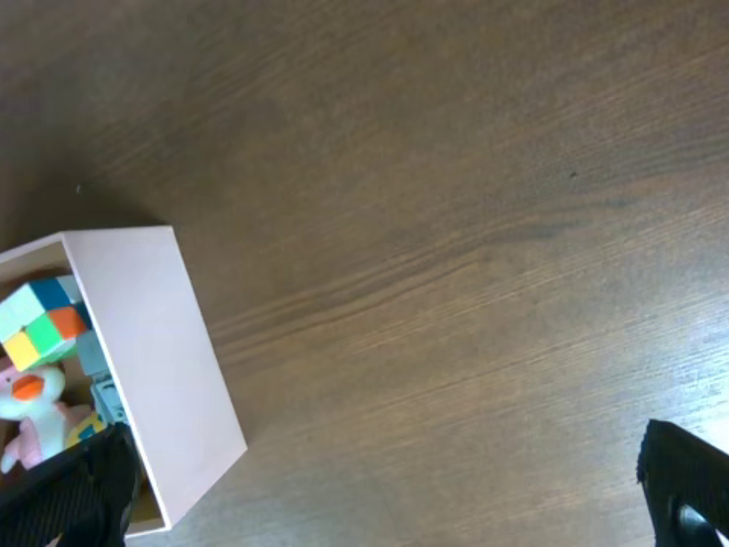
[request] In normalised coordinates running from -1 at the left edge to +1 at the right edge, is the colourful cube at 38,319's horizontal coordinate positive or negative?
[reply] Negative.
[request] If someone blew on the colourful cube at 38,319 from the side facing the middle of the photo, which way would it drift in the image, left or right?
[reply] Left.
